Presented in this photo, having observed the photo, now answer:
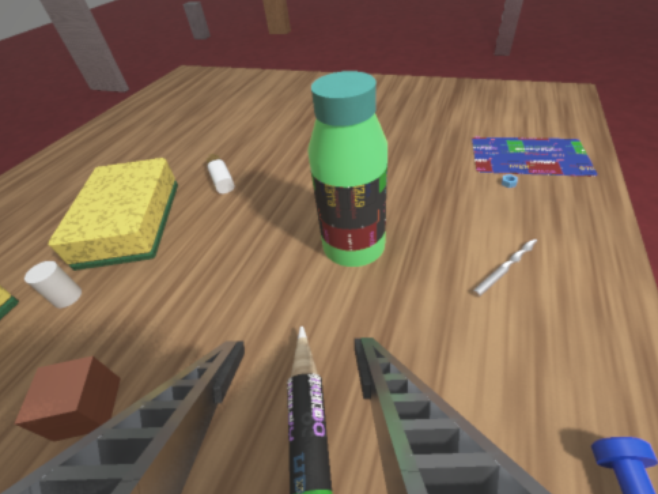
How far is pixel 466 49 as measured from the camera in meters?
2.160

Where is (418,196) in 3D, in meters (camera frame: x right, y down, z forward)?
(0.067, -0.038, 0.265)

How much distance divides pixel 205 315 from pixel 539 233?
0.216 metres

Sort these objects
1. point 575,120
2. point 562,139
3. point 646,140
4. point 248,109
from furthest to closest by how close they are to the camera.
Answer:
point 646,140, point 248,109, point 575,120, point 562,139

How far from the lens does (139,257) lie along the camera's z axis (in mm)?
242

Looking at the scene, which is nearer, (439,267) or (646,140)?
(439,267)

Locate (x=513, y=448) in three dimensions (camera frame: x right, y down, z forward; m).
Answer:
(0.077, 0.084, 0.147)

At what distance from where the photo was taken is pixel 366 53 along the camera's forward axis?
227.6 cm

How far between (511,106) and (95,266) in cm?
38.8

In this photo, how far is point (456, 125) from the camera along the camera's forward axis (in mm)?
332

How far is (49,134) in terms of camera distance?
187.9 centimetres

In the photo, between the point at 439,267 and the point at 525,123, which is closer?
the point at 439,267

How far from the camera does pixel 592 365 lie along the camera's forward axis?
0.167m

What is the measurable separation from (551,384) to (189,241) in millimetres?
234

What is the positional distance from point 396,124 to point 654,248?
1.066 meters

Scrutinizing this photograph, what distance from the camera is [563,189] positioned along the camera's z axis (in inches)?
10.03

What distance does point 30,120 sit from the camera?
203.2 centimetres
